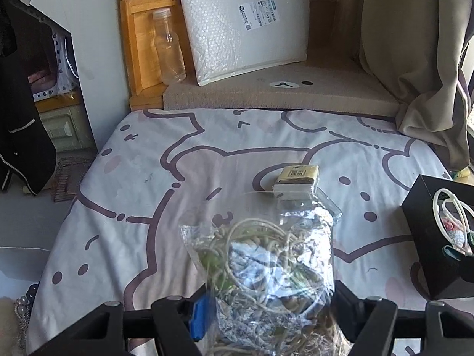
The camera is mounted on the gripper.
Which one is deeper in the image, the bubble-wrap parcel at column 246, row 15 or the patterned bed sheet at column 119, row 246? Tell me briefly. The bubble-wrap parcel, I'd say.
Let's figure out how wide the small matchbox-like box at column 297, row 182 is. Tell me briefly. That'd be about 5.8cm.
camera to the black box at column 443, row 280 distance pls
Tell me briefly. Approximately 30.7cm.
